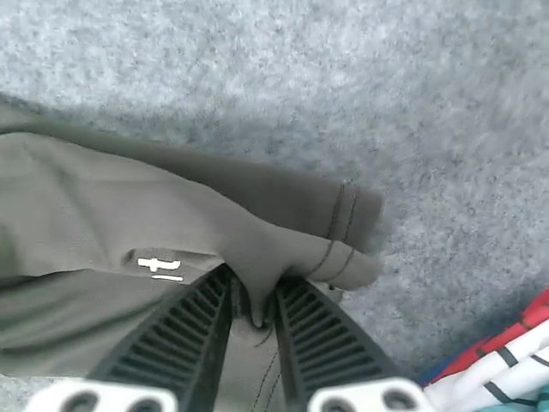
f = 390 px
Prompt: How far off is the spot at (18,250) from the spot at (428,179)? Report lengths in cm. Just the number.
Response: 18.4

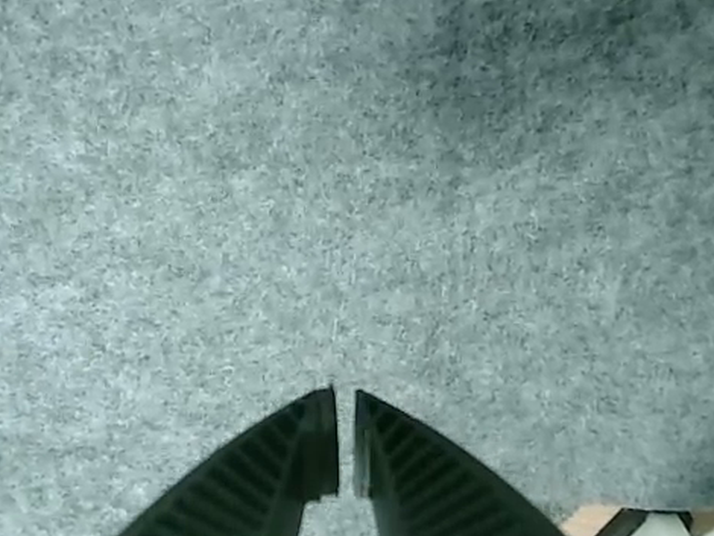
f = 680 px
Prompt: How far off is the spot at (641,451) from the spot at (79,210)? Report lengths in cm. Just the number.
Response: 18.8

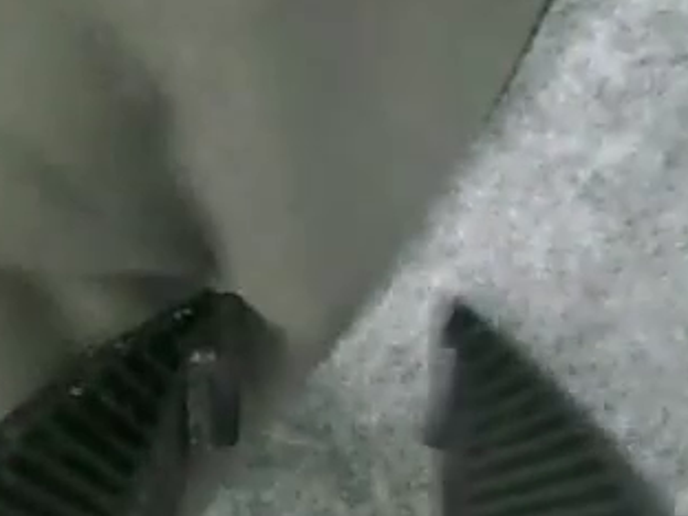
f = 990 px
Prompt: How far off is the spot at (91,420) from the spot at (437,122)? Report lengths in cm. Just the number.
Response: 5.3

